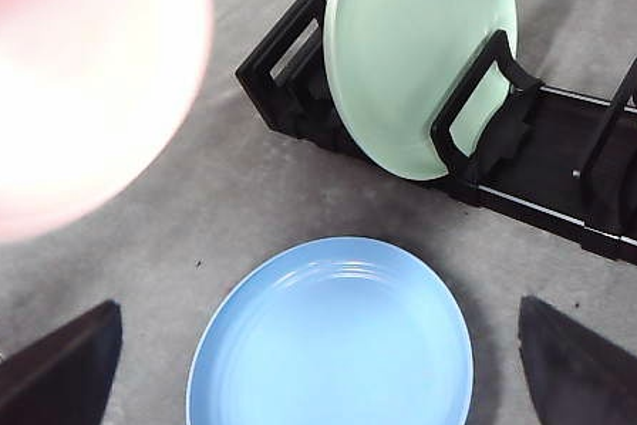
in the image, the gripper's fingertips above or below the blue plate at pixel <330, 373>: above
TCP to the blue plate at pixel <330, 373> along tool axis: 9.9 in
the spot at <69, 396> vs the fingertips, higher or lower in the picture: lower
